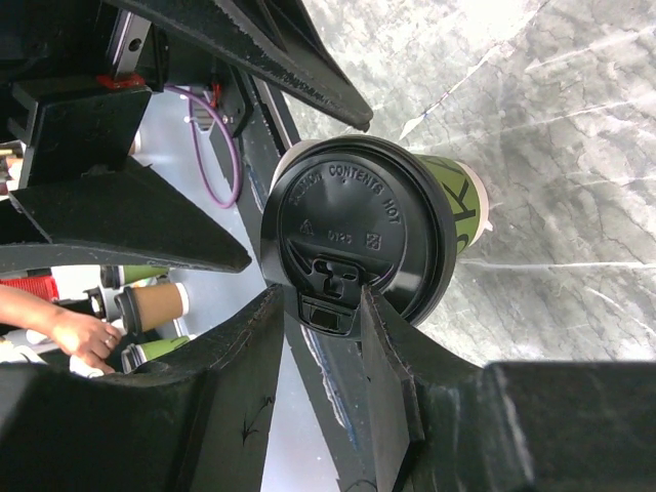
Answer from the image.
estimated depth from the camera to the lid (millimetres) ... 161
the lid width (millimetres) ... 84
